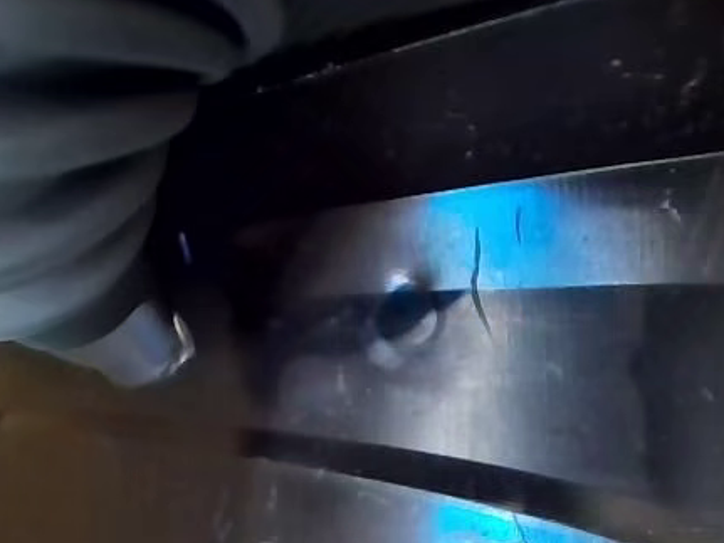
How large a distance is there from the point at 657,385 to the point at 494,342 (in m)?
0.02

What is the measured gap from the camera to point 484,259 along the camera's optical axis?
9.4 centimetres

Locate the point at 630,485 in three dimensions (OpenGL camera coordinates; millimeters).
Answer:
(37, -30, -75)

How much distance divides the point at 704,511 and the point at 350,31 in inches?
3.21

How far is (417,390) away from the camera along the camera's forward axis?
95 millimetres

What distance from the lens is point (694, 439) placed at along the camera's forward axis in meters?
0.07

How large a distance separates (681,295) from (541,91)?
1.45 inches

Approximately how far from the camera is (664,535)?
0.234 ft

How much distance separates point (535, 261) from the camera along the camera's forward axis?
0.295 ft

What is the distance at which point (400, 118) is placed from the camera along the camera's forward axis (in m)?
0.10

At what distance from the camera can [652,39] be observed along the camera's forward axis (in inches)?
3.35

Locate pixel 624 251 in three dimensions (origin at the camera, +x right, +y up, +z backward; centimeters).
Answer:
(3.8, 0.2, -8.5)

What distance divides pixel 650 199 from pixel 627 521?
0.05 meters

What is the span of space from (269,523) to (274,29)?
0.277 feet

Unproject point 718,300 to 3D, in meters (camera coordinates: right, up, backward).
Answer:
(0.048, -0.004, -0.078)

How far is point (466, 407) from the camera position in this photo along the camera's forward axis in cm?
9.0

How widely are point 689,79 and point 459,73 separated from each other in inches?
1.26

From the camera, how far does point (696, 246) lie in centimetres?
8.1
